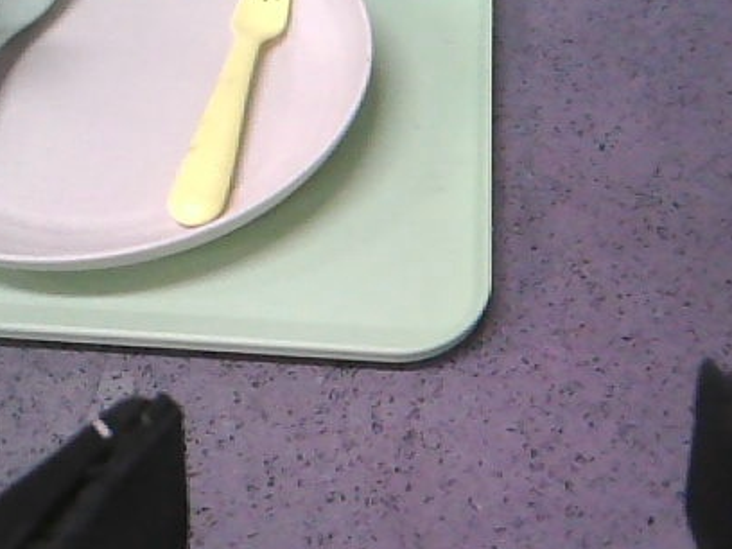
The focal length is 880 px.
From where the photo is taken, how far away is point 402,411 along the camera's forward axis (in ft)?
0.99

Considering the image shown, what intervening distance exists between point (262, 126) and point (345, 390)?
0.14 metres

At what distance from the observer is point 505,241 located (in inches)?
13.63

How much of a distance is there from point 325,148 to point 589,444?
14.9 cm

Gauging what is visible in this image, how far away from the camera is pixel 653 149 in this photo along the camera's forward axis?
1.239ft

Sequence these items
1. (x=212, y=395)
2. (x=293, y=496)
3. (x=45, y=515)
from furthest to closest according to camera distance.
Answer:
(x=212, y=395) > (x=293, y=496) > (x=45, y=515)

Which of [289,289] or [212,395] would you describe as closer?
[212,395]

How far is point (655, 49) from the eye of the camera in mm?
422

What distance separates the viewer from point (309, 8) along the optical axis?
1.438 ft

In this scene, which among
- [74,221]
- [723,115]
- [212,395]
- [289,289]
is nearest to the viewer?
[212,395]

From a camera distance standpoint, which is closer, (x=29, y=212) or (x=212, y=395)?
(x=212, y=395)

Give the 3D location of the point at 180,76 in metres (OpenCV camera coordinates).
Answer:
(-0.086, -0.092, 0.410)

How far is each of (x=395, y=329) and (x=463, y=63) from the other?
157mm

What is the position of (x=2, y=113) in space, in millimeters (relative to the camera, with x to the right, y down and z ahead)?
(-159, -71, 395)

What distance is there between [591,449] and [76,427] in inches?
6.63

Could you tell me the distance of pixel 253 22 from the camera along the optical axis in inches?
16.96

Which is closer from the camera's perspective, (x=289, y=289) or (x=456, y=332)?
(x=456, y=332)

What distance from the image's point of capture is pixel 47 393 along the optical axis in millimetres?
309

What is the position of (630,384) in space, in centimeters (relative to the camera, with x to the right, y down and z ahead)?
(9.2, 3.8, 30.5)

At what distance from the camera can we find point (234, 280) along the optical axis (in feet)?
1.10

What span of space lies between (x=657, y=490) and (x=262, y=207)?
0.17 meters

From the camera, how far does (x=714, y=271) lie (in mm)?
335

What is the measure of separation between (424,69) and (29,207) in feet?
0.60
